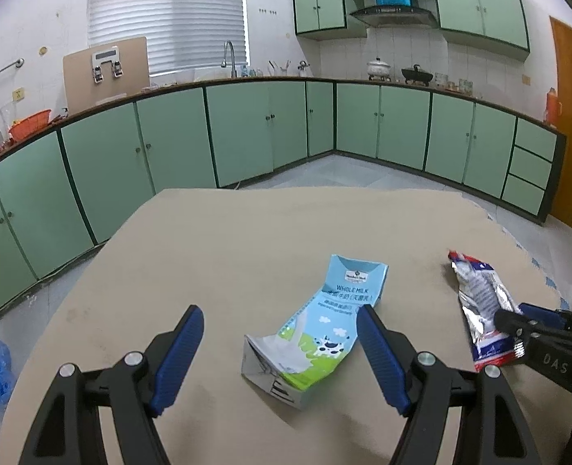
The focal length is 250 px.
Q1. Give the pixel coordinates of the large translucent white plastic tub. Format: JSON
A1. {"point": null}

Q2. quick check: pixel x=357, y=144 or pixel x=394, y=293 closer to cam? Format: JSON
A2. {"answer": "pixel x=394, y=293"}

Q3. Let me know the depth of the flattened blue milk carton. (Unit: m) Format: JSON
A3. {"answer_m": 0.154}

Q4. Roughly how far is pixel x=453, y=85 from pixel x=365, y=173 in the actual scene (m)? Format: JSON
A4. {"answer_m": 1.153}

